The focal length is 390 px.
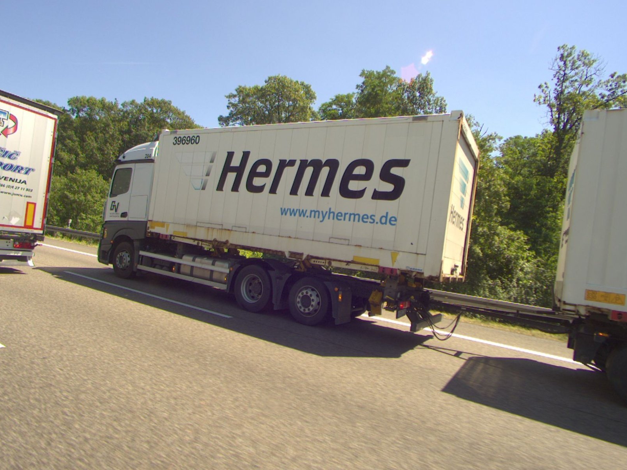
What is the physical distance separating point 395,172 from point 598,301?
3959mm

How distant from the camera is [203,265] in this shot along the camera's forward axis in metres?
8.89

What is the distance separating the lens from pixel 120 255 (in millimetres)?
10488

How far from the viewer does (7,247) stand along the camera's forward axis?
778 cm

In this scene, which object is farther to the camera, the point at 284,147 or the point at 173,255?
the point at 173,255

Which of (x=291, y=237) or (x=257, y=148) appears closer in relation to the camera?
(x=291, y=237)

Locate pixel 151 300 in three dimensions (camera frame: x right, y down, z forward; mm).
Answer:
(-3379, 1309, 7923)

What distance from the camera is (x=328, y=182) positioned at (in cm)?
748

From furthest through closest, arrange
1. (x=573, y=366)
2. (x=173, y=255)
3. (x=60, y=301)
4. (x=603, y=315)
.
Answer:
1. (x=173, y=255)
2. (x=573, y=366)
3. (x=60, y=301)
4. (x=603, y=315)

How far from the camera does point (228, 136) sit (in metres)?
8.82

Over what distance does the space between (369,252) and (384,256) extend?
0.98 ft

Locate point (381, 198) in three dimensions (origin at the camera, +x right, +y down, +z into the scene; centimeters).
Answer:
(119, -61, 691)

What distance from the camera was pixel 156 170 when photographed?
10.1 metres

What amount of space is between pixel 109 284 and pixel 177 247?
1987 millimetres

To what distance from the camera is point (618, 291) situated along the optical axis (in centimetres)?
515

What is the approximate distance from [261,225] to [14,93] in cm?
543

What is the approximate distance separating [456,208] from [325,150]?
2.70m

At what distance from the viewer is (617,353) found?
21.4ft

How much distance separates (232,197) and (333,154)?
261cm

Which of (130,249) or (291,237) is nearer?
(291,237)

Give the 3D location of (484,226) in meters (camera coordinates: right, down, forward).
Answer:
(2.64, -0.12, 6.08)

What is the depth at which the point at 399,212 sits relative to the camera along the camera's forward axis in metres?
6.75

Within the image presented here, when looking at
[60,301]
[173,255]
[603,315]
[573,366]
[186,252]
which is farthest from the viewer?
[186,252]
